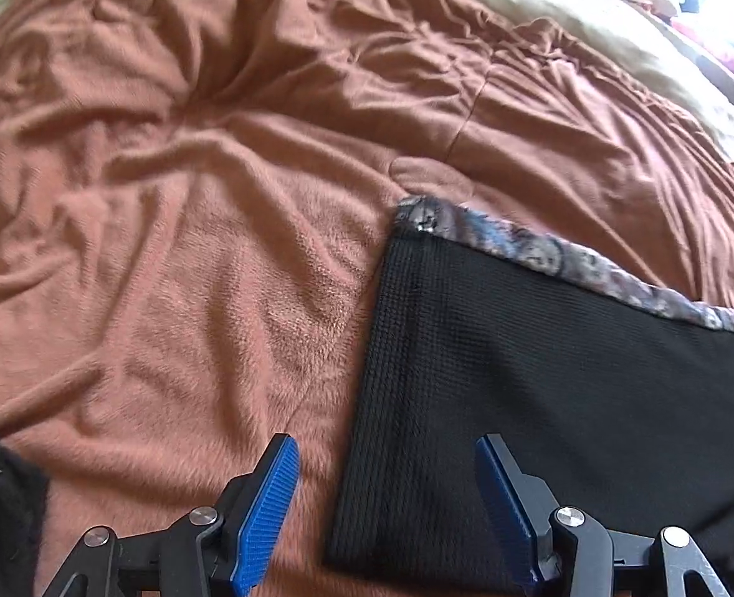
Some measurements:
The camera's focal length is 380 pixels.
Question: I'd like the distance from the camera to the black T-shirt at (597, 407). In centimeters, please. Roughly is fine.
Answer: 15 cm

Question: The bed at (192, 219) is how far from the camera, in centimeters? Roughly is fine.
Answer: 19 cm

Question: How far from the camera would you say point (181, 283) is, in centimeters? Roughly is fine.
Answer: 16 cm

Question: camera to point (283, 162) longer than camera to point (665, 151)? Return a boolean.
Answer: false

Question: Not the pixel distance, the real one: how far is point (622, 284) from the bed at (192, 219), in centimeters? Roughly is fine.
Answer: 26 cm

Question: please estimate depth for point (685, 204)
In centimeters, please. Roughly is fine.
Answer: 26 cm

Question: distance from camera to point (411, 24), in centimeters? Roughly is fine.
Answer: 36 cm

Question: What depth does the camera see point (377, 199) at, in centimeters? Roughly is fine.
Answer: 22 cm

